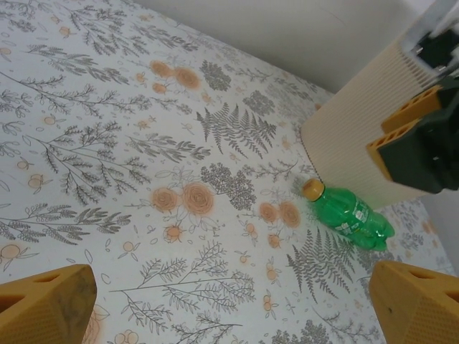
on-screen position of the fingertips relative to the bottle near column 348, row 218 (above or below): below
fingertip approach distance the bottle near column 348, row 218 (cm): 26.4
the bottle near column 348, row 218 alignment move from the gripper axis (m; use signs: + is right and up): 0.168, -0.159
